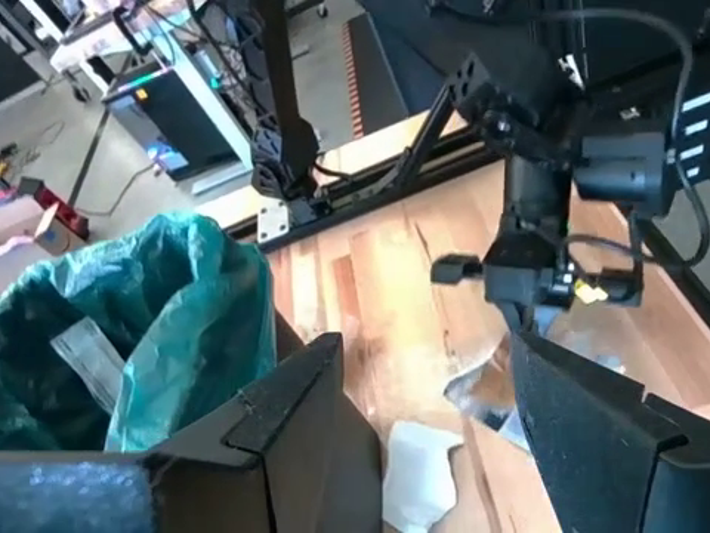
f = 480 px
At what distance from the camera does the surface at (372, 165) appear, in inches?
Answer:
That's 28.7 inches.
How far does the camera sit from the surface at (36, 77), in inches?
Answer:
Its depth is about 178.2 inches.
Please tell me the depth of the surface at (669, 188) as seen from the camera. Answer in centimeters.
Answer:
33.8 centimeters from the camera.
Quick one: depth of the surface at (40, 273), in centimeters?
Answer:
33.3 centimeters from the camera.
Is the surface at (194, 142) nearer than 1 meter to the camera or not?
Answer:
no
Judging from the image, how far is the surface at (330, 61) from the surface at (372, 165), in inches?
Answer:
93.4 inches
